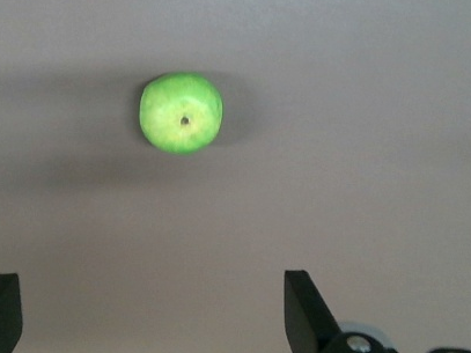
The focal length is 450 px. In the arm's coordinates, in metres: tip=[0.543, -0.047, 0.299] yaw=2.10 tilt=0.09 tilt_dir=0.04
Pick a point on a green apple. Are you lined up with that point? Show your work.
Green apple: at (181, 115)
Where the gripper would land: (178, 131)
Error right in the picture ≈ 0.003 m
Error up in the picture ≈ 0.015 m
Picture right, in the arm's axes = (cos(yaw), sin(yaw)) = (cos(2.10), sin(2.10)) = (-0.505, 0.863)
Picture up, in the arm's axes = (-sin(yaw), cos(yaw)) = (-0.863, -0.505)
Move = error right × picture right + error up × picture up = 0.003 × (-0.505, 0.863) + 0.015 × (-0.863, -0.505) = (-0.014, -0.005) m
Target = tip + move = (0.543, -0.047) + (-0.014, -0.005) = (0.529, -0.052) m
Distance to move = √((-0.014)² + (-0.005)²) = 0.015 m
Lined up (within 0.02 m)? 0.015 < 0.02, so yes
